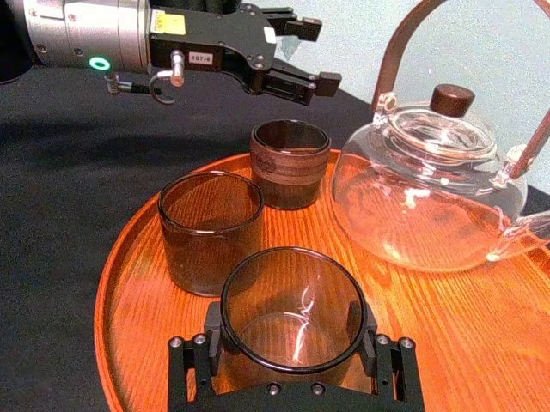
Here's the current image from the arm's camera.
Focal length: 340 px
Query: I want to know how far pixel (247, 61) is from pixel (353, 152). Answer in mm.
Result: 110
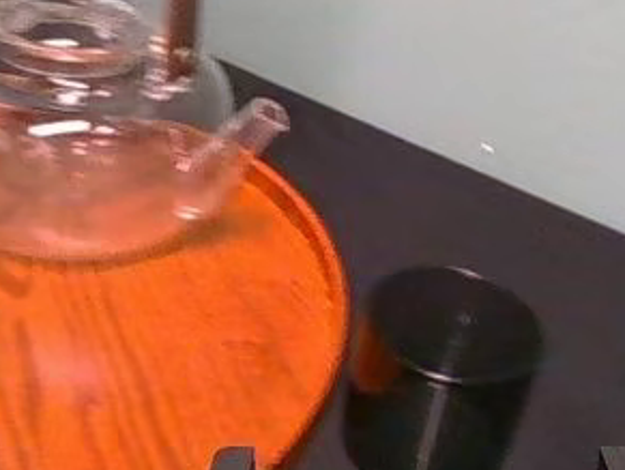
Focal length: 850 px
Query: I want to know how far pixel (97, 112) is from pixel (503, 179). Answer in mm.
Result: 266
